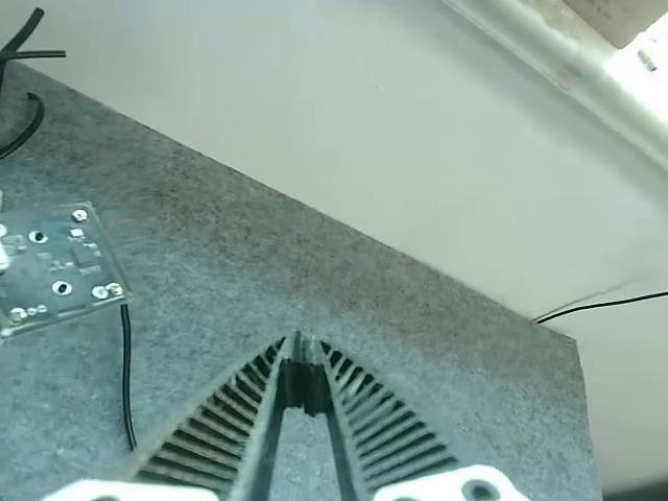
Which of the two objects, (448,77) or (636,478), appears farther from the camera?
(636,478)

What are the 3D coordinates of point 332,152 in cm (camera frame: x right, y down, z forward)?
(-1.4, -8.8, 42.0)

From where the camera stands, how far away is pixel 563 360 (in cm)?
53.7

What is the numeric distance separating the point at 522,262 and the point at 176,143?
35.4 centimetres

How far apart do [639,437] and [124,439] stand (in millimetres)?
743

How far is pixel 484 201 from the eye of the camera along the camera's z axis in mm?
434

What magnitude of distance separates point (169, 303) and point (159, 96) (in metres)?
0.18

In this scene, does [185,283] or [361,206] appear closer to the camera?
[185,283]

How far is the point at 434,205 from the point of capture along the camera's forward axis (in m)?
0.45

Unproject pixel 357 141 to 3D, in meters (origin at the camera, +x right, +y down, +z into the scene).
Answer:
(0.009, -0.095, 0.406)

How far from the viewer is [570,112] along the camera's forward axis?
14.00 inches

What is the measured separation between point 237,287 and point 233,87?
0.539 feet

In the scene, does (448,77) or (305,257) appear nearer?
(448,77)

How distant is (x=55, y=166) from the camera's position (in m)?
0.35

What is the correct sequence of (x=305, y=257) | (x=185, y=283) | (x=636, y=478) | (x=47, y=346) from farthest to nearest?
1. (x=636, y=478)
2. (x=305, y=257)
3. (x=185, y=283)
4. (x=47, y=346)

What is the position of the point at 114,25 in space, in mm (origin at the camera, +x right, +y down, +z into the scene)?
(-181, -175, 366)

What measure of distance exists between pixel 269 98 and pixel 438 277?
9.84 inches

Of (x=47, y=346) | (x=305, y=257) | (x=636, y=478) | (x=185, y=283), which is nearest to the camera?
(x=47, y=346)

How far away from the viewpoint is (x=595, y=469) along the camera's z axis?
0.47 metres

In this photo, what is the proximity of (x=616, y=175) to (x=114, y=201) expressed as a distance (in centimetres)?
40.3

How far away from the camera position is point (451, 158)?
0.40 meters

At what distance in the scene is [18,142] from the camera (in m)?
0.35

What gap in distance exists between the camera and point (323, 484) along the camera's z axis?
1.098 feet
